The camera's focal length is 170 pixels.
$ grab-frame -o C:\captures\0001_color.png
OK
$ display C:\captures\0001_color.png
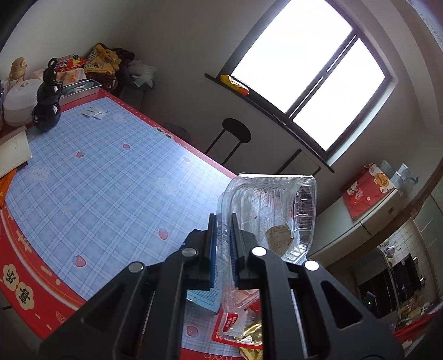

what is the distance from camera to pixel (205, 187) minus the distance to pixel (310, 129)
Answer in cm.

-94.3 centimetres

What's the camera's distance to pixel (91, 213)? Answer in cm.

29.0 centimetres

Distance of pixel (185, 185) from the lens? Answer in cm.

52.8 centimetres

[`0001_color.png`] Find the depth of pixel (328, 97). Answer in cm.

127.8 centimetres

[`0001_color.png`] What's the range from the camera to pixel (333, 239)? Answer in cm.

141.5 centimetres

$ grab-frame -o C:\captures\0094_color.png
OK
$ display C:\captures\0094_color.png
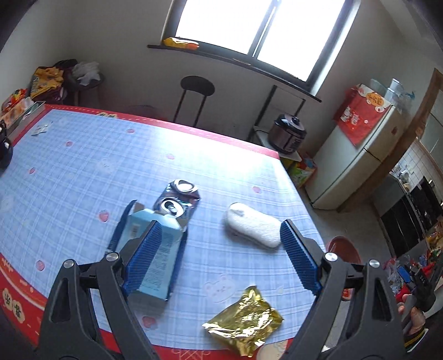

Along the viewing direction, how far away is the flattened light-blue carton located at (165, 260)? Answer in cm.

25.6 centimetres

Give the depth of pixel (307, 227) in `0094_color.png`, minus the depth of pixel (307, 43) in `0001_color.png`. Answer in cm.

-57.4 centimetres

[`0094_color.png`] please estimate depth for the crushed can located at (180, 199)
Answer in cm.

38.3 centimetres

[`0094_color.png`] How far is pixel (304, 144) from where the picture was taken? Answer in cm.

175.2 centimetres

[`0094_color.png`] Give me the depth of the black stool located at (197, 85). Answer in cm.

103.1 centimetres

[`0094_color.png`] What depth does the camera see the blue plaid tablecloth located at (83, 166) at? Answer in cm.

35.0 centimetres

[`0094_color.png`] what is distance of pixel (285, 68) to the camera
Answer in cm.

127.6 centimetres

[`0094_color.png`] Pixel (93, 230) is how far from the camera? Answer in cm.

26.6 centimetres

